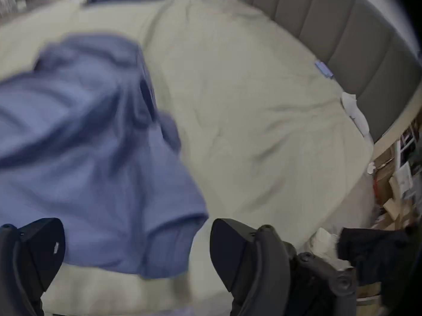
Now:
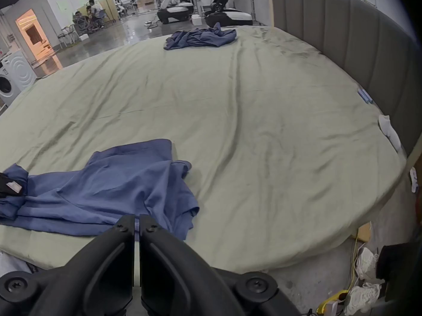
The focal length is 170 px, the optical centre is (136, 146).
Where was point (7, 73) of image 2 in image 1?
out of view
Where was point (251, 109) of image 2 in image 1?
[158, 65]
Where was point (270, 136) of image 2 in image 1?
[180, 100]
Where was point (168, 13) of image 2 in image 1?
out of view
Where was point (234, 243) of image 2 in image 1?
[101, 274]
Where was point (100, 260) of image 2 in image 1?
on the gripper
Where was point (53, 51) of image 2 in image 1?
out of view
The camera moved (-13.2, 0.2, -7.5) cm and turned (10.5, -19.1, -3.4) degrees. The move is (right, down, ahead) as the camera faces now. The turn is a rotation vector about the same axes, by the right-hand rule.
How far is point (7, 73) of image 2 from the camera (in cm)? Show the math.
In image 1: out of view, so can't triangulate
Estimated depth ~ 207.4 cm
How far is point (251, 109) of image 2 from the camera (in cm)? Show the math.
In image 1: (158, 65)
Lens distortion: too large to triangulate
Estimated depth ~ 32.0 cm
